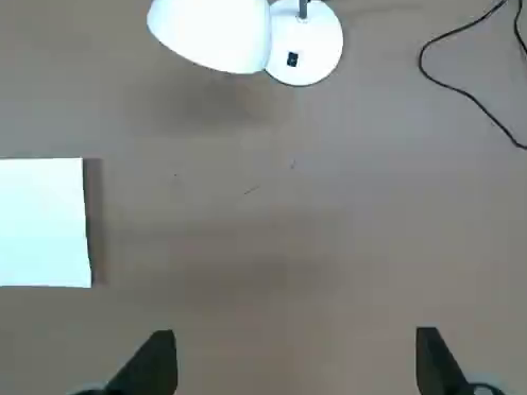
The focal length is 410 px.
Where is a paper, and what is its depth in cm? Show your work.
Position in the image: (34, 236)
Edges: (36, 159), (36, 285)
Size in pixels = 285 − 159 = 126 px
Actual size ≈ 20.9 cm
Depth = focal length × actual size ÷ size in pixels = 410 × 20.9 ÷ 126 = 68.0 cm
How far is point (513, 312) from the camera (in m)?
0.68
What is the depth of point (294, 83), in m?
0.66
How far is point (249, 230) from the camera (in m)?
0.68
